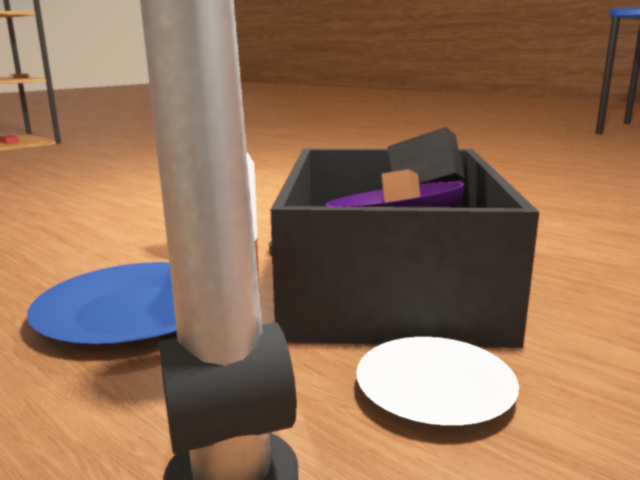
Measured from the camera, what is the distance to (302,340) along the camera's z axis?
0.706 m

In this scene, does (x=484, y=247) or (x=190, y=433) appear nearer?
(x=190, y=433)

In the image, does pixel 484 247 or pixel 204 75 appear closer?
pixel 204 75

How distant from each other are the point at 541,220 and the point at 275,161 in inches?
34.69

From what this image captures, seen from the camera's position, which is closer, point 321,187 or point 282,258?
point 282,258

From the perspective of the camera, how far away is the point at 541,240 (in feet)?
3.484

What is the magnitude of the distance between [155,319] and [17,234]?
53.3 cm

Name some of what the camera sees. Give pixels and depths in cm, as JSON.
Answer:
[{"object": "block", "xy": [400, 185], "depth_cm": 84.7}]

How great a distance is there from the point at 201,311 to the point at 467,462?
0.918 ft

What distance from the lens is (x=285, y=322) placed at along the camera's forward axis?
2.294 feet

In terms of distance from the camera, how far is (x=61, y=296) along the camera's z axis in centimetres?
80.7

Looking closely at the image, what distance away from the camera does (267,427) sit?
1.343 ft

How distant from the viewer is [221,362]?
1.291ft

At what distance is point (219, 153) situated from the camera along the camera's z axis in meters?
0.377

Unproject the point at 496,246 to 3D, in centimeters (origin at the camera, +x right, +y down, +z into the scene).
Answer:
(20.0, 0.7, 65.1)

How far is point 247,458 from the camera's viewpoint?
41.9cm

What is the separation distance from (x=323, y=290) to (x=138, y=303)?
0.953 feet

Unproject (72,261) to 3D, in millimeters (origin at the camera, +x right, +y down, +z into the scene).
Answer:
(-422, 37, 980)
